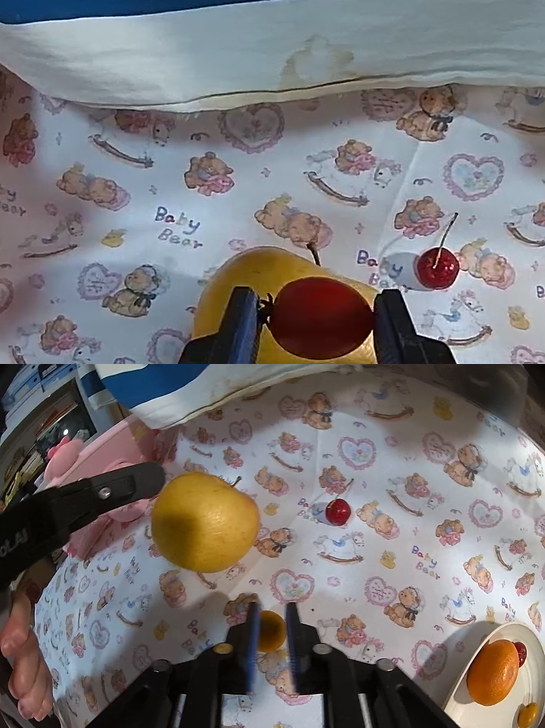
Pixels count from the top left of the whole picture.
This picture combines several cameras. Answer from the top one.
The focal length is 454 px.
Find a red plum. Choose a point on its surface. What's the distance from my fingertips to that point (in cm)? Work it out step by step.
Where the fingertips would meet: pixel (309, 302), depth ≈ 13.1 cm
Red plum: pixel (322, 316), depth ≈ 11.4 cm
Ahead = object depth - fingertip depth = 11.4 - 13.1 = -1.7 cm
Right of the fingertips ≈ 0.4 cm
Down from the fingertips ≈ 0.0 cm
Total distance = √(ahead² + right² + down²) = √((-1.7)² + 0.4² + 0.0²) = 1.7 cm
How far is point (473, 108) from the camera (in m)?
0.230
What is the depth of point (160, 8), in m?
0.165
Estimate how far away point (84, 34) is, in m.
0.154
